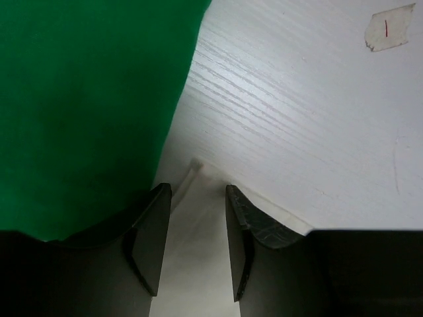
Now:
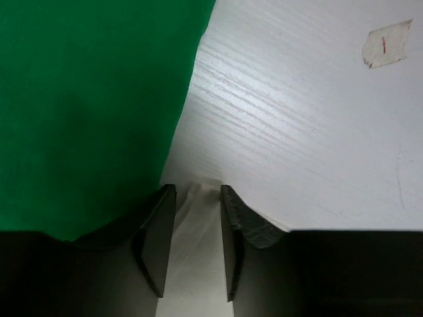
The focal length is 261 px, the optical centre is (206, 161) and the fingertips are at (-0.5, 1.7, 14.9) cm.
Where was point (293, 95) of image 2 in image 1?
[295, 76]
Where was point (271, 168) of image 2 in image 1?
[270, 150]
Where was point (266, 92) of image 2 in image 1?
[268, 72]
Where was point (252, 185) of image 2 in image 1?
[250, 166]
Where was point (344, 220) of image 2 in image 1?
[340, 204]
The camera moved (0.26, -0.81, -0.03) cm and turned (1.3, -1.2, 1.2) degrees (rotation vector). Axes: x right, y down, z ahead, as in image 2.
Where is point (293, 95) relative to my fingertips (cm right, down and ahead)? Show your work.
In image 1: (295, 76)
Lens distortion: small
With the camera's turn undone = (295, 76) rotated by (-1.3, 1.2, -1.2) degrees = (299, 80)
Shift in y = 80 − 95 = -15 px
Pixels from centre = 80 − 161 = -81 px
Depth = (focal length × move down − pixels from centre × move ahead) / shift = (261 × (-0.81) − (-81) × (-0.03)) / (-15) = (-211.41 − 2.43) / (-15) = -213.84 / (-15) = 14.3 cm
Right of the camera = (x − centre x) × depth / focal length = (293 − 206) × 14.3 / 261 = 4.8 cm
Down from the camera = (y − centre y) × depth / focal length = (95 − 161) × 14.3 / 261 = -3.6 cm
From the fingertips = (right, down, depth) − fingertips = (4.8, -3.6, 14.3) − (-0.5, 1.7, 14.9) = (5.3, -5.3, -0.6) cm
Would the fingertips close on that exact spot? no
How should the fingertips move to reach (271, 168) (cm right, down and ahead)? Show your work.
In image 1: (270, 150)
Lens distortion: small
With the camera's turn undone = (270, 150) rotated by (-1.3, 1.2, -1.2) degrees = (276, 154)
Shift in y = 154 − 168 = -14 px
Pixels from centre = 154 − 161 = -7 px
Depth = (focal length × move down − pixels from centre × move ahead) / shift = (261 × (-0.81) − (-7) × (-0.03)) / (-14) = (-211.41 − 0.21) / (-14) = -211.62 / (-14) = 15.1 cm
Right of the camera = (x − centre x) × depth / focal length = (271 − 206) × 15.1 / 261 = 3.8 cm
Down from the camera = (y − centre y) × depth / focal length = (168 − 161) × 15.1 / 261 = 0.4 cm
From the fingertips = (right, down, depth) − fingertips = (3.8, 0.4, 15.1) − (-0.5, 1.7, 14.9) = (4.3, -1.3, 0.2) cm
Would the fingertips close on that exact spot? maybe
